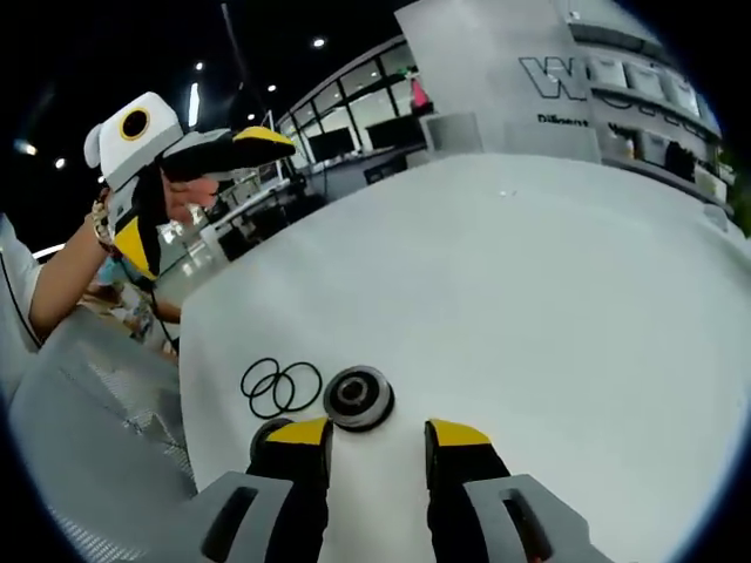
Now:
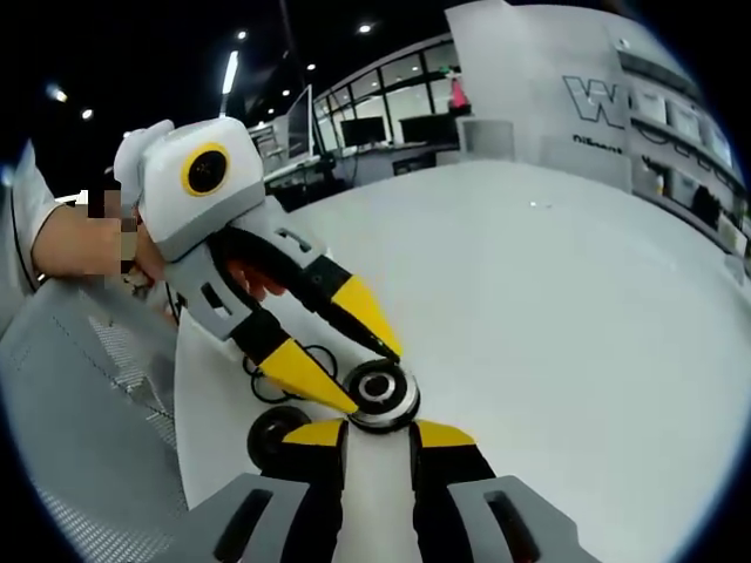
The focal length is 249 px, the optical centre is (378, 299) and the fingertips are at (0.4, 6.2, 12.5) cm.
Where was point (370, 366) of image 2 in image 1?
[346, 373]
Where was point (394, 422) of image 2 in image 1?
[374, 420]
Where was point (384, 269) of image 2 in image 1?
[360, 280]
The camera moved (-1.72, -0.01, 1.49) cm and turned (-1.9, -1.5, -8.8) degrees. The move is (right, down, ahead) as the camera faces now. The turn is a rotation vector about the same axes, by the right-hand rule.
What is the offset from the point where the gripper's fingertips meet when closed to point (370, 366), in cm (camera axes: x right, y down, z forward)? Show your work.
Match in image 1: (346, 373)
Lens distortion: small
With the camera's turn undone = (346, 373) rotated by (1.9, 1.5, 8.8) degrees = (343, 359)
Parallax in x = 343 - 370 = -27 px
Pixels from centre = 343 - 378 = -35 px
Depth = (focal length × move right - pixels from centre × move ahead) / parallax = (249 × (-1.72) - (-35) × 1.49) / (-27) = (-428.28 - (-52.15)) / (-27) = -376.13 / (-27) = 13.9 cm
Right of the camera ≈ -0.5 cm
Down from the camera ≈ 3.9 cm
Offset = (right, down, depth) - fingertips = (-0.5, 3.9, 13.9) - (0.4, 6.2, 12.5) = (-0.9, -2.3, 1.4) cm
Would the fingertips close on that exact spot? no
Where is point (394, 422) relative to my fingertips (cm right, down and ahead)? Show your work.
Match in image 1: (374, 420)
Lens distortion: too large to triangulate
Depth ≈ 11.3 cm
Right of the camera ≈ 0.8 cm
Down from the camera ≈ 6.2 cm
Offset = (right, down, depth) - fingertips = (0.8, 6.2, 11.3) - (0.4, 6.2, 12.5) = (0.4, 0.0, -1.2) cm
Would the fingertips close on that exact spot? yes
